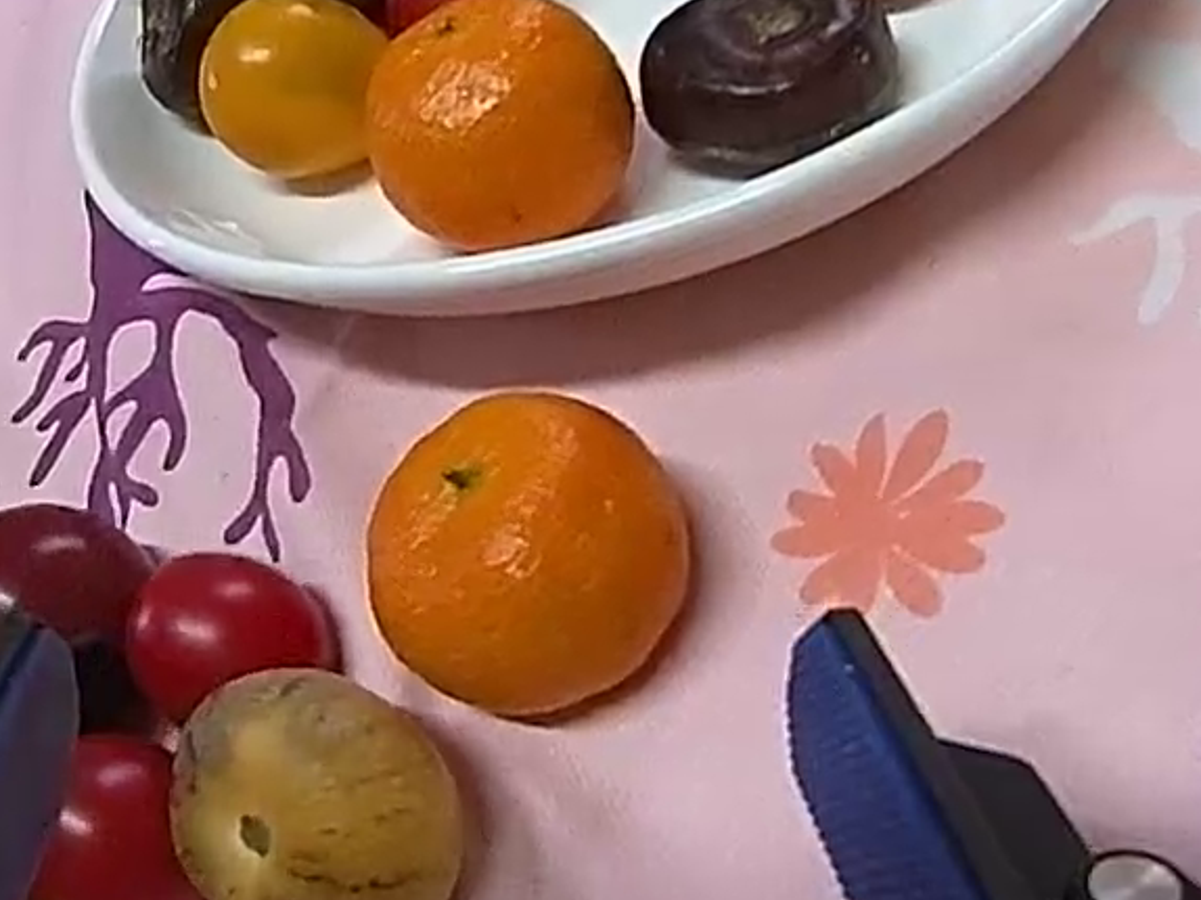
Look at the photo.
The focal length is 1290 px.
Printed on a clear overhead transparency and flipped over, which side of the orange near (532, 530) would the small fruit near (323, 823) show up on, left or right? Right
Splitting the image with a vertical line between the small fruit near (323, 823) and the orange near (532, 530), is the small fruit near (323, 823) in the right or left part? Left
